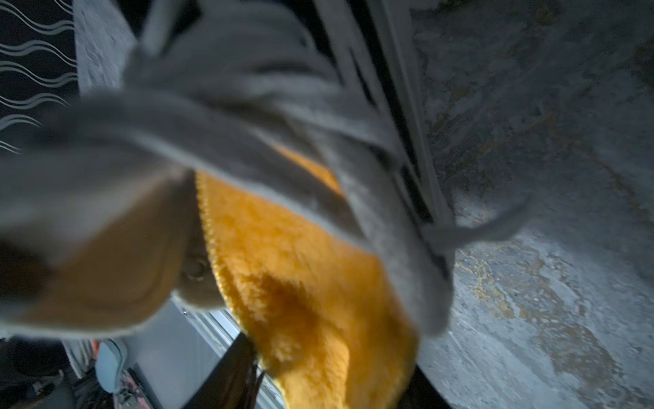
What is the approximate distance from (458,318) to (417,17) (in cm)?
18.4

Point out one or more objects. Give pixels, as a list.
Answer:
- insole (300, 283)

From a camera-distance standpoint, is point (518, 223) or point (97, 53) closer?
point (518, 223)

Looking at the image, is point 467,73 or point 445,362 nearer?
point 467,73

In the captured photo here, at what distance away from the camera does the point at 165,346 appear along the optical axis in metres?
0.407

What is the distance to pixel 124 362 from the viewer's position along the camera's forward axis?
535 millimetres

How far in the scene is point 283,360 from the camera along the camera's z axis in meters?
0.072

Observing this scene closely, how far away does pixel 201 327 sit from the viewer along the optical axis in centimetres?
32.9

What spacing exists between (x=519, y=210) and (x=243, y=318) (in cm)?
15.5

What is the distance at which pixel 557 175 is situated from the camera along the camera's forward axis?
12.1 centimetres

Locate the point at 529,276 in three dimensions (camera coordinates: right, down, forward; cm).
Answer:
(12.6, 4.2, 13.5)

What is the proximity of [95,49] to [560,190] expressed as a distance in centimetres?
55.5

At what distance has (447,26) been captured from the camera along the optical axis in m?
0.132

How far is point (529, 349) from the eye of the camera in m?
0.141

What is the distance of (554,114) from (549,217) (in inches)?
2.02

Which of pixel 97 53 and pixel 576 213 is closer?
pixel 576 213

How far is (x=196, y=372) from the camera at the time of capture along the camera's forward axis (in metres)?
0.366

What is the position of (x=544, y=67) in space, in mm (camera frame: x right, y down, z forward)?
(116, -63, 116)
